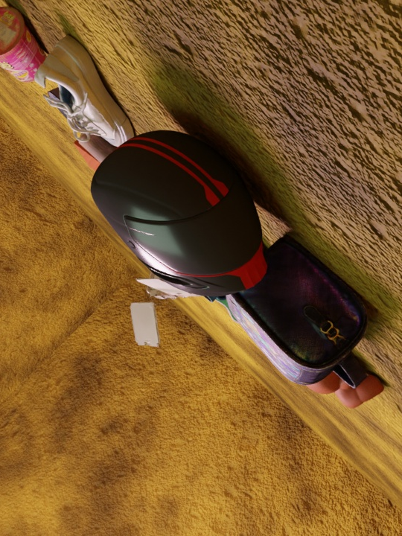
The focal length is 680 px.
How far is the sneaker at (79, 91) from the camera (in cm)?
110.3
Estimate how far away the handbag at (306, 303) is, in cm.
97.7
